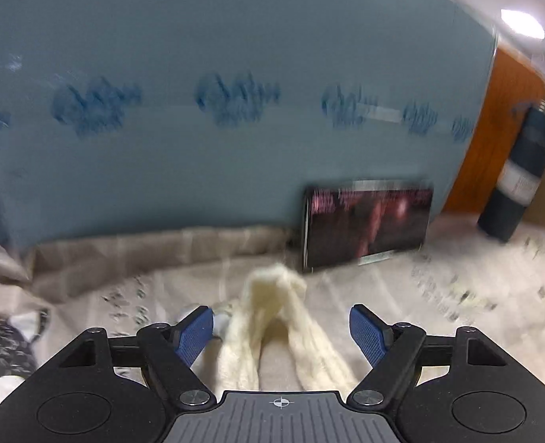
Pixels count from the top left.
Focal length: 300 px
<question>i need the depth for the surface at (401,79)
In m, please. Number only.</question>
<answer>0.209</answer>
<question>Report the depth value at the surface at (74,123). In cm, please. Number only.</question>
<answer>13.6</answer>
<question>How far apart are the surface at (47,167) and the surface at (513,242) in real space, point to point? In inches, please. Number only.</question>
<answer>22.2</answer>
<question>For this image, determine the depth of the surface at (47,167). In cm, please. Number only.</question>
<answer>13.9</answer>
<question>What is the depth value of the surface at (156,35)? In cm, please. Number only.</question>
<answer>13.0</answer>
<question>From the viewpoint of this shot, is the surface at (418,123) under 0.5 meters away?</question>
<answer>yes</answer>
